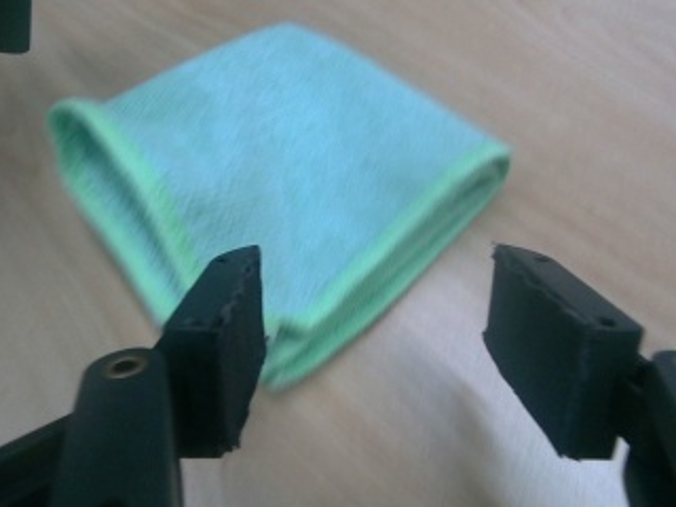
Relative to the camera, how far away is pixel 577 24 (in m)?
0.210

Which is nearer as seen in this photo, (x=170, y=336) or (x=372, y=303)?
(x=170, y=336)

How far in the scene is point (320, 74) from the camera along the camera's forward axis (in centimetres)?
18.4

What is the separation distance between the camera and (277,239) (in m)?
0.158

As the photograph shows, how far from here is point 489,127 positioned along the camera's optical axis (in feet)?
0.615

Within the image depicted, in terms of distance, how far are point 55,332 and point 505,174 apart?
0.177 meters

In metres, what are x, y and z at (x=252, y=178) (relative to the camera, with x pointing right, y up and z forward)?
(-0.031, 0.027, 0.167)

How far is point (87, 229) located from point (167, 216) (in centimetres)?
6.6

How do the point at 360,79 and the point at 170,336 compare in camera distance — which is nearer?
the point at 170,336

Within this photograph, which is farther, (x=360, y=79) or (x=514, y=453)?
(x=360, y=79)

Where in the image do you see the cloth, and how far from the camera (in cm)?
[294, 172], 16.9 cm

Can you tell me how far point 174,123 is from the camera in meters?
0.173

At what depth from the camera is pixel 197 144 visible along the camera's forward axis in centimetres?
17.0

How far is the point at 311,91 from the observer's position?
0.181m

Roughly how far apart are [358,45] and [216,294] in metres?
0.187

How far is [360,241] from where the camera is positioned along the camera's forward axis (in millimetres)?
154

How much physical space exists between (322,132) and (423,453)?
116mm

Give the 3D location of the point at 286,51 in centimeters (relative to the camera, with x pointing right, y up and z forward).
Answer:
(-2.2, 8.4, 19.1)
